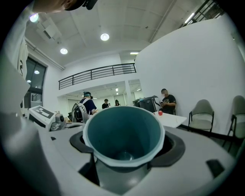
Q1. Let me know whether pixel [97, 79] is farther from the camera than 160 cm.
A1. yes

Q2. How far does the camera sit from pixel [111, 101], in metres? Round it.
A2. 6.43 m

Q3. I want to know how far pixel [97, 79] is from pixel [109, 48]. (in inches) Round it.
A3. 96 in

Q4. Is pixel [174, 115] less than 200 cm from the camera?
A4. yes

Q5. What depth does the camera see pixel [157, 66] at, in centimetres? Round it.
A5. 178 cm

